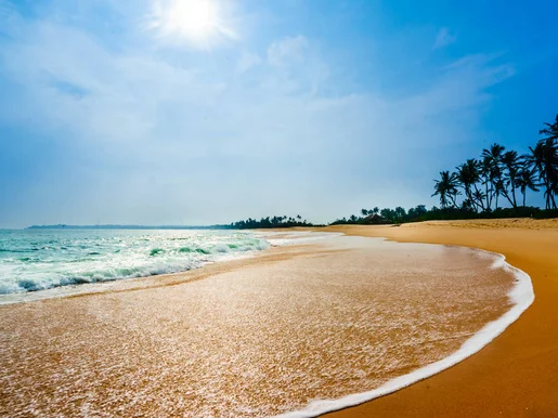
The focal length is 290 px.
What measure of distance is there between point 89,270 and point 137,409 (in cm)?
789

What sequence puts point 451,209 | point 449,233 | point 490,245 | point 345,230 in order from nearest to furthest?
point 490,245 < point 449,233 < point 345,230 < point 451,209

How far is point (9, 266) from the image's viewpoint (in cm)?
996

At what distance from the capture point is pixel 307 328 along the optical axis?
3.12 metres

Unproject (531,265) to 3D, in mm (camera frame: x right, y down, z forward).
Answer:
(5943, 1349, 6463)

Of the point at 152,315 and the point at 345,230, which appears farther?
the point at 345,230

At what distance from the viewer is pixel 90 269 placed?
8677mm

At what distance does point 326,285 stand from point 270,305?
160 cm

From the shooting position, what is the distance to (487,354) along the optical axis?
232cm

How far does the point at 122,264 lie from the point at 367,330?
916cm

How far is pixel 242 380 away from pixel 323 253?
9.50 meters

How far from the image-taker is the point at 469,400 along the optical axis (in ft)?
5.79

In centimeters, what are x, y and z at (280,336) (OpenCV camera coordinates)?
(2, 131, 293)

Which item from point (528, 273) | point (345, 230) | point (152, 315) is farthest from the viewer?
point (345, 230)

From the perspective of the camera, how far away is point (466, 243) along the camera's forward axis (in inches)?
537

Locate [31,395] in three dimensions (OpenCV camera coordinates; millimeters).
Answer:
(-1709, 1301, 2078)

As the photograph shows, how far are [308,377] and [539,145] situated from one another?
58756mm

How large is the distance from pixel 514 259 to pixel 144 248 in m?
17.8

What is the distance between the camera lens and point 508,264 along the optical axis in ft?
22.2

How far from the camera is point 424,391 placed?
190 centimetres

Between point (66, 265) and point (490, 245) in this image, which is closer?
point (66, 265)

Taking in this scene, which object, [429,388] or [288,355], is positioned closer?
[429,388]

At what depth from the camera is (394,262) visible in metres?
7.88
